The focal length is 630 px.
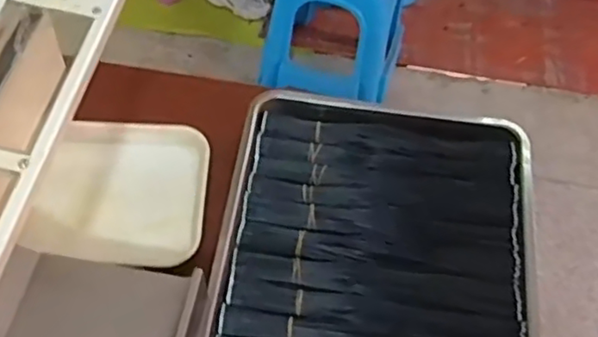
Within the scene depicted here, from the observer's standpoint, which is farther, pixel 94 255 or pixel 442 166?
pixel 442 166

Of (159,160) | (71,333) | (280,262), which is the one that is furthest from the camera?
(159,160)

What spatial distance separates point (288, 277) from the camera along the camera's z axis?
30.79 inches

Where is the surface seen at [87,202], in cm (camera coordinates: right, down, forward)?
(-29.2, 4.9, 84.7)

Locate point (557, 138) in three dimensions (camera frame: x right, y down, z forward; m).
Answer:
(0.768, -0.083, 1.972)

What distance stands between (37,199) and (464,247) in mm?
569

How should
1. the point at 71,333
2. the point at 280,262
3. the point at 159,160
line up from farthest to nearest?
the point at 159,160
the point at 280,262
the point at 71,333

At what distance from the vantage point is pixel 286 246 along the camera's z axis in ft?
2.646

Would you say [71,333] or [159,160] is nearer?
[71,333]

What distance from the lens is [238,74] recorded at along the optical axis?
2.038 meters

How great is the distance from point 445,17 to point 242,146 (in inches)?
62.60

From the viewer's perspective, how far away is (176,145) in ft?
2.971

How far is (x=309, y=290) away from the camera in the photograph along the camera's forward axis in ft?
2.548

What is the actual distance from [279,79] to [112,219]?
1.051 metres

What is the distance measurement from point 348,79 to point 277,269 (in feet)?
3.590

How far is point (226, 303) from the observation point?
2.462 ft

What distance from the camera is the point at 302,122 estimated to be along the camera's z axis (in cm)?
91.3

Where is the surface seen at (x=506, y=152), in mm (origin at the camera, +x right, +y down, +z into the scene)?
(284, -19, 902)

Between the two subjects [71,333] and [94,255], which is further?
[94,255]

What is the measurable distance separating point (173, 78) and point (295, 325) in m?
0.447

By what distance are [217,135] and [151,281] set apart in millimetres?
257

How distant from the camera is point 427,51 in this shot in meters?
2.163

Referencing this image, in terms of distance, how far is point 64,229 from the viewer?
81.7cm
